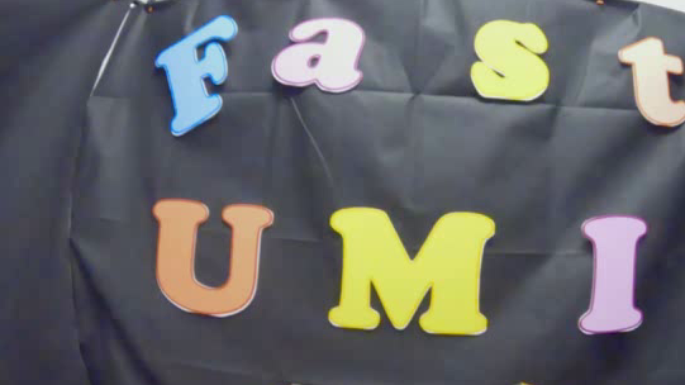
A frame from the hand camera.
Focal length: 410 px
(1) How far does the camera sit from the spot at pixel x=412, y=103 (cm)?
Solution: 94.6 cm.
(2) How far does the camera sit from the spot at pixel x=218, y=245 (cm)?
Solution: 95.7 cm.
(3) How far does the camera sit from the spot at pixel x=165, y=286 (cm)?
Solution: 96.1 cm.
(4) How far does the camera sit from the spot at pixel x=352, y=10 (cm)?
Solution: 103.3 cm.
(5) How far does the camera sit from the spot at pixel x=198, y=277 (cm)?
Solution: 95.2 cm.
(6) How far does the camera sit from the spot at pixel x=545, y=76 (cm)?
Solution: 89.5 cm.
